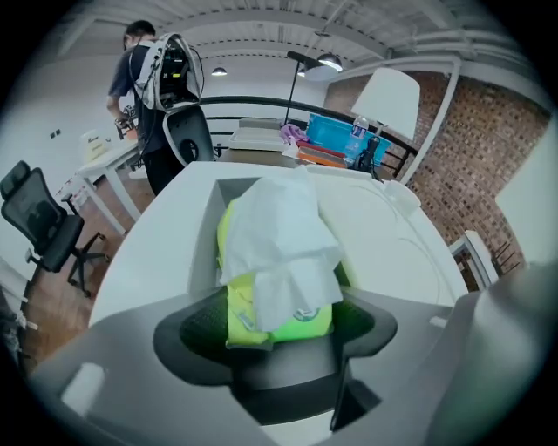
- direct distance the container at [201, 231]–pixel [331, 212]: 136 millimeters
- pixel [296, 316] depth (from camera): 85 millimeters
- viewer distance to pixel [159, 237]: 164 millimeters
